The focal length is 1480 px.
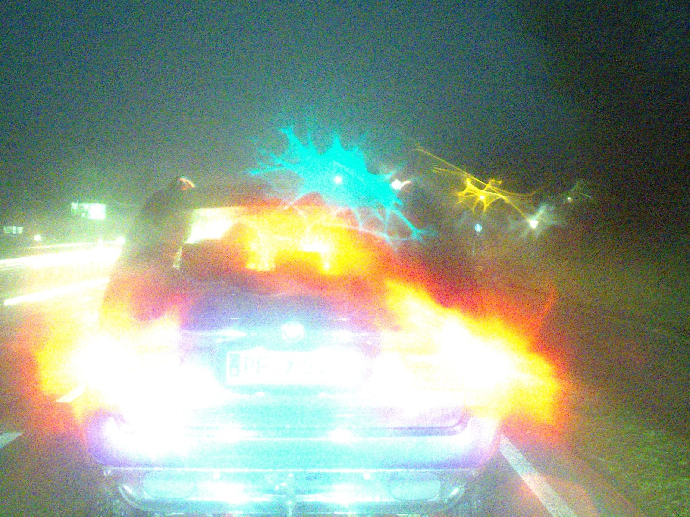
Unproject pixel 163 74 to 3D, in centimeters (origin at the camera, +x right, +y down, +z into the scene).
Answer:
(-73, -73, 590)

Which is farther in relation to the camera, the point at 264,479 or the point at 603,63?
the point at 603,63

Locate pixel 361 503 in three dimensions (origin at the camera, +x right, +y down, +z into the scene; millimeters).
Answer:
(64, 958, 5803)

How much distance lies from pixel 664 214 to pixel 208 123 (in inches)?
1231

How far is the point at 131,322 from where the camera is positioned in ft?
19.3

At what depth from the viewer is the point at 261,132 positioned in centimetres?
579

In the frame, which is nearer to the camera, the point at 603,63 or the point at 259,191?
the point at 259,191

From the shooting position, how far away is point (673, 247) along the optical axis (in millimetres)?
35627

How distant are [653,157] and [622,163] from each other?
290cm

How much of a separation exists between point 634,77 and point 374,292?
35.0 meters

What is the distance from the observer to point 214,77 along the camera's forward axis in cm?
588

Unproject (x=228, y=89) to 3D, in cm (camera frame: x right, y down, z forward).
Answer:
(-47, -68, 596)

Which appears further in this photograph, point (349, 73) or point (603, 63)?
point (603, 63)

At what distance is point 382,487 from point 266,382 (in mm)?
613

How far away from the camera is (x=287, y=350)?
5.87 m

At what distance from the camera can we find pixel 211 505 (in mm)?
5832

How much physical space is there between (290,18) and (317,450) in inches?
66.8

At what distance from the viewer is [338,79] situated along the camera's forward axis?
5797 mm

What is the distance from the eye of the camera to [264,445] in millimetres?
5807

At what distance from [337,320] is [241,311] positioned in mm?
382

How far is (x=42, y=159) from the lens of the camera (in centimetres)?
573
